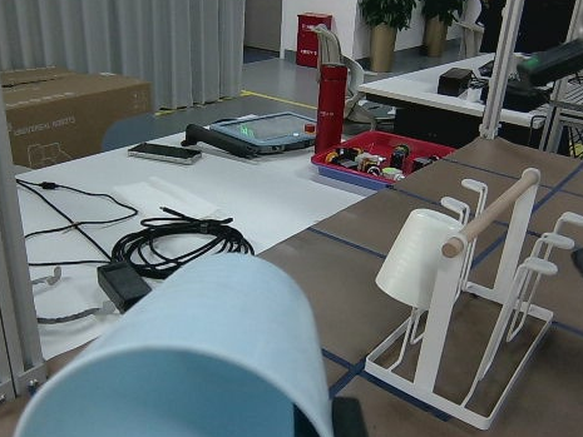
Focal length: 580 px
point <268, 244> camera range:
100.5 cm
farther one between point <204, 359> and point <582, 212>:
point <582, 212>
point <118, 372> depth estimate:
17.1 cm
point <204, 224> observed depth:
102.7 cm
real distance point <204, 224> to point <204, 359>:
84.2 cm
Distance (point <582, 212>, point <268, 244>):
55.6 cm
